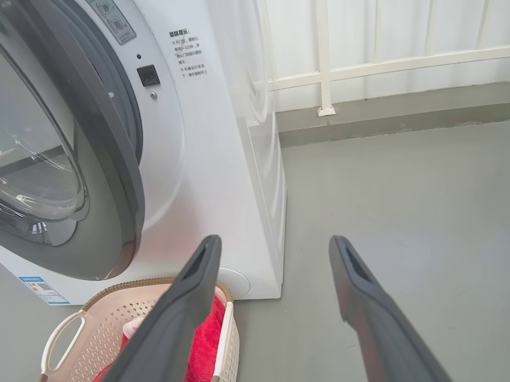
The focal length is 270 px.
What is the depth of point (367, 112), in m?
1.105
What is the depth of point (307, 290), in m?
0.564
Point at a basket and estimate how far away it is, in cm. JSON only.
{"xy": [124, 302], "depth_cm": 50.3}
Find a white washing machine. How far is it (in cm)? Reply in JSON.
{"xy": [97, 150], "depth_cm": 23.4}
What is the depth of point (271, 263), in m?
0.472
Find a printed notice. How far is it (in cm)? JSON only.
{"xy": [188, 57], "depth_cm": 29.2}
